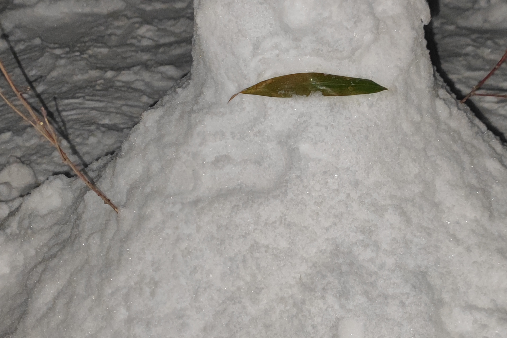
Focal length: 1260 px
Operator: Say how far the green leaf mouth seen at 312,86 is from pixel 425,213. In centimetres, please. A rough figure will do.
Robot: 10 cm
Operator: depth from camera for the green leaf mouth seen at 312,86
In centimetres, please. A rough figure will do.
Robot: 70 cm
Operator: Depth reading at pixel 328,213? In centimetres, please. A rough figure will do.
Robot: 71 cm
